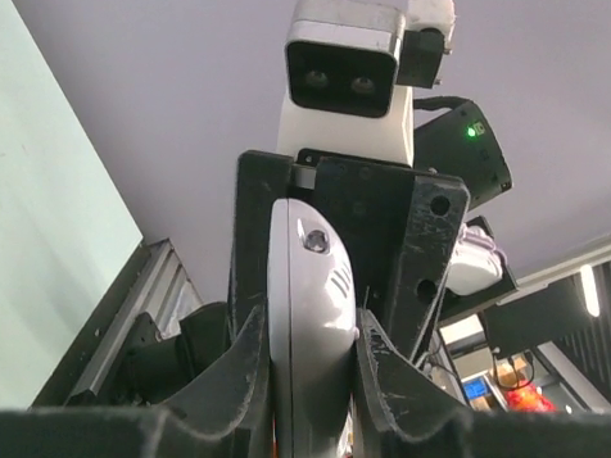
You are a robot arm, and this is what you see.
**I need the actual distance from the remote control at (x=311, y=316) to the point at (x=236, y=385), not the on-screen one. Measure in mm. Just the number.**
24

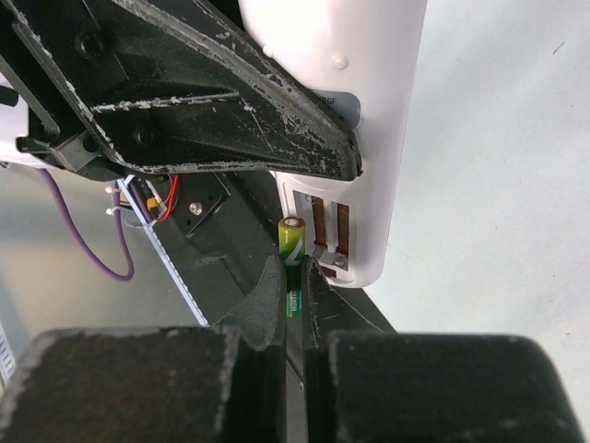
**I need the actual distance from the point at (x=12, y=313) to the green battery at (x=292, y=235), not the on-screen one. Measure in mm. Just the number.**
644

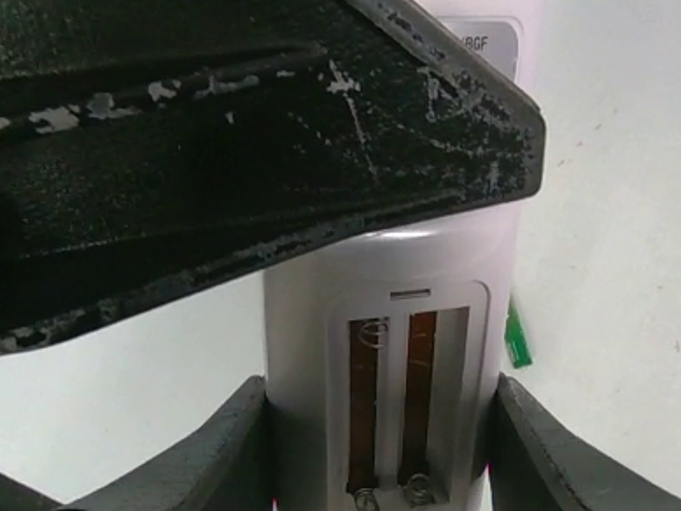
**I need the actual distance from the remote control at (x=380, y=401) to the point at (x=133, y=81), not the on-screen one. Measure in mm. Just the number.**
66

